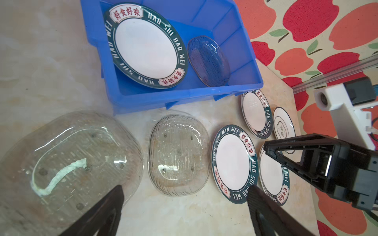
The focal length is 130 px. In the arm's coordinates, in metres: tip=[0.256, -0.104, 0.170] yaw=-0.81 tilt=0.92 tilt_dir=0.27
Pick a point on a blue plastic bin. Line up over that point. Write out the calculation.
Blue plastic bin: pixel (184, 96)
Spot straight below the gripper: (134, 174)
Error right in the image ≈ 0.038 m
Error up in the image ≈ 0.107 m
Image right, in the arm's axes = (cos(yaw), sin(yaw)) = (cos(-0.81), sin(-0.81)) = (0.689, -0.724)
Image up, in the arm's axes = (-sin(yaw), cos(yaw)) = (0.724, 0.689)
Move = error right · image right + error up · image up = 0.038 · (0.689, -0.724) + 0.107 · (0.724, 0.689) = (0.104, 0.046) m
Goal = tip + move = (0.256, -0.104) + (0.104, 0.046) = (0.360, -0.058) m
Distance to move = √(0.104² + 0.046²) = 0.114 m
Lined up to begin with (within 0.02 m)? 0.114 ≥ 0.02, so no
